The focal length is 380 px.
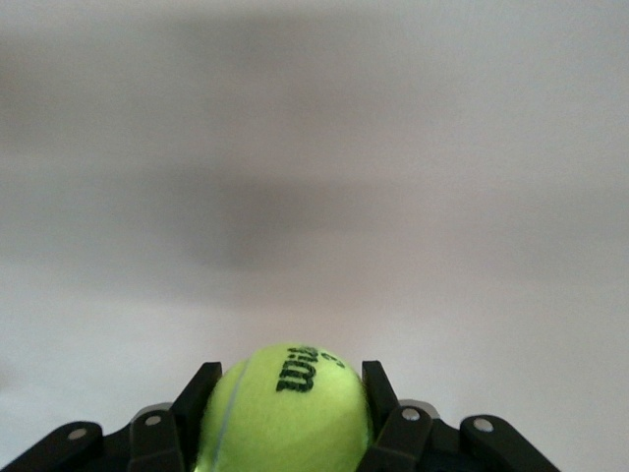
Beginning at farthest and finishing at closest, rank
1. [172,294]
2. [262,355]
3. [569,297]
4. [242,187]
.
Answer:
[172,294]
[569,297]
[242,187]
[262,355]

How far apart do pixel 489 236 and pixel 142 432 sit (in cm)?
26.4

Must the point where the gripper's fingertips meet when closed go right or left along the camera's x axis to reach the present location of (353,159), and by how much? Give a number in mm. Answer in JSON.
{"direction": "right", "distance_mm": 36}

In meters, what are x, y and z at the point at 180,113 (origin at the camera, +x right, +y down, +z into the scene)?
(-0.095, -0.086, 0.263)

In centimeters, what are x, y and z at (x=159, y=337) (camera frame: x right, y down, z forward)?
(-16.6, 10.6, 39.9)

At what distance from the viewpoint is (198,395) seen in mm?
128

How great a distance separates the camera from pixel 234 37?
23.2 centimetres

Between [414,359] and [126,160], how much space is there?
31.3 centimetres

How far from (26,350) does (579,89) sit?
1.916ft

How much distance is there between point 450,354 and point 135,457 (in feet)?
1.084

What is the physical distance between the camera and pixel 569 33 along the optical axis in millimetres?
211

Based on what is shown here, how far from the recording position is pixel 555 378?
1.203 ft

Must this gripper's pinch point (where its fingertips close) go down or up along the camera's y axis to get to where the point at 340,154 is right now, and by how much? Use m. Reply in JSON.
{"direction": "up", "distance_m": 0.118}

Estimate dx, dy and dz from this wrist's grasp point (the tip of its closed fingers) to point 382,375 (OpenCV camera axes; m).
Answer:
(0.035, -0.008, -0.022)

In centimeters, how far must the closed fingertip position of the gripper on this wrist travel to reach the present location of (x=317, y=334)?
21.0

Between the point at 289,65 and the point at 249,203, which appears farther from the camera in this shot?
the point at 249,203

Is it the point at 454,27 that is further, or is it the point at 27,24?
the point at 27,24

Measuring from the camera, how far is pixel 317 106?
250 millimetres

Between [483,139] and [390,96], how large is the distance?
0.068 m

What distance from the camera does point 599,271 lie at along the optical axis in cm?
29.5

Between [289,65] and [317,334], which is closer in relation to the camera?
[289,65]

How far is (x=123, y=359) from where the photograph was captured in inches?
16.81

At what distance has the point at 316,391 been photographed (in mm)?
120

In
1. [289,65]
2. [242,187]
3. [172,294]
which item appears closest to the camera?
[289,65]

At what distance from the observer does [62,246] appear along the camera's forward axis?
0.343m

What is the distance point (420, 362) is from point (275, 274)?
0.171m

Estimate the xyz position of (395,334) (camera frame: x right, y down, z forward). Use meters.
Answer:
(0.074, 0.092, 0.359)
